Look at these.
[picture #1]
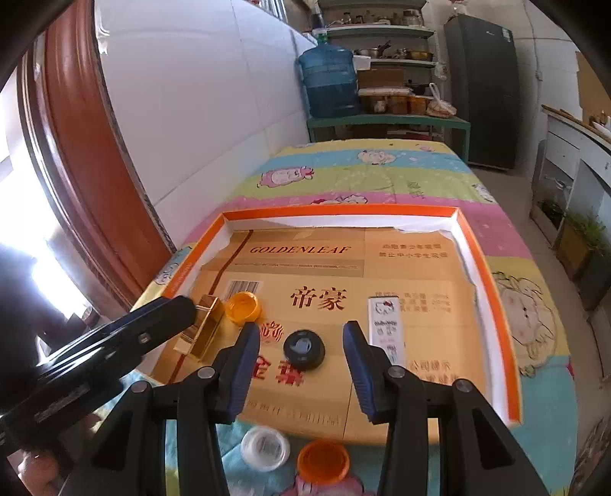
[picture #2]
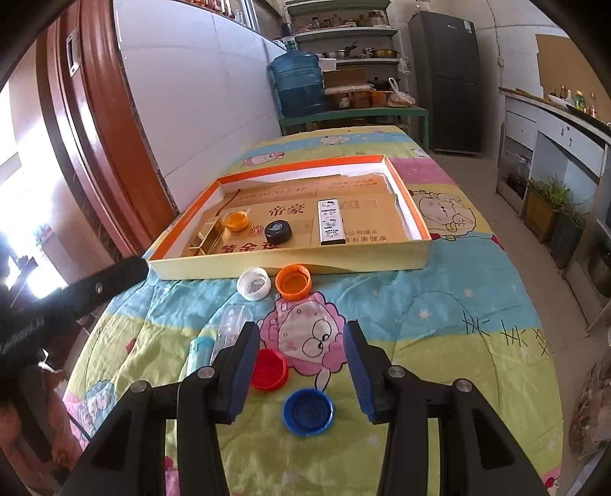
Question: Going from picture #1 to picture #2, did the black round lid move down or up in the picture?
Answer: Up

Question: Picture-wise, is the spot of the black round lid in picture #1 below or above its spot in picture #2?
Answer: Below

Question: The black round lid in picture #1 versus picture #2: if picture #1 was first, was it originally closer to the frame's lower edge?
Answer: Yes

